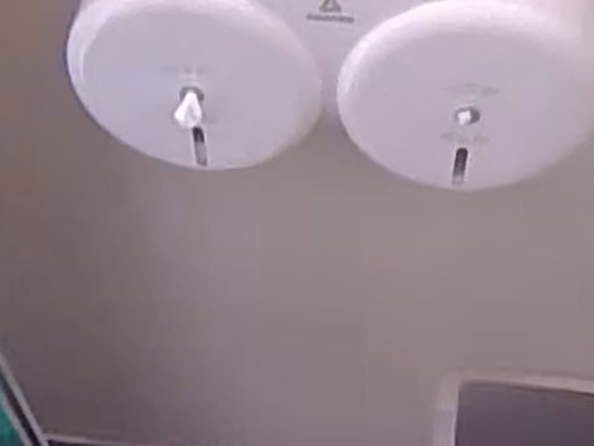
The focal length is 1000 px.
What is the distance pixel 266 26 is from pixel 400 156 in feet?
0.48

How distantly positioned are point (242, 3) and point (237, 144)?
0.12 m

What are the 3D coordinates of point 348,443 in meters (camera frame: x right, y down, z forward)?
(0.074, 0.316, 1.418)

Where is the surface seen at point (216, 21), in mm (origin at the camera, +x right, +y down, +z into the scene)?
(-52, -129, 642)

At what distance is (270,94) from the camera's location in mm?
684

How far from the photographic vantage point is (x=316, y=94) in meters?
0.68

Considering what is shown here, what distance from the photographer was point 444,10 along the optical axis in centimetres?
61.7

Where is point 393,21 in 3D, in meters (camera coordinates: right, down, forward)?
(0.061, -0.127, 0.630)

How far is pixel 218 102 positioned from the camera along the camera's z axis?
0.70 m

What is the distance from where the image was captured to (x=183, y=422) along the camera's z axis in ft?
4.76

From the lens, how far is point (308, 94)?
679 millimetres

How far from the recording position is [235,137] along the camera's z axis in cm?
72.2

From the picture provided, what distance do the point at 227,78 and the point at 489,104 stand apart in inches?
7.01

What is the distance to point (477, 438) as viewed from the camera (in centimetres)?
108.5

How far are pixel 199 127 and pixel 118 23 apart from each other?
0.10 metres

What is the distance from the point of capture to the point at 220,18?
639 mm

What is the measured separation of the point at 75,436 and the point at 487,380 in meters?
0.64

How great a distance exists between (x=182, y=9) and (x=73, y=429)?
3.129ft
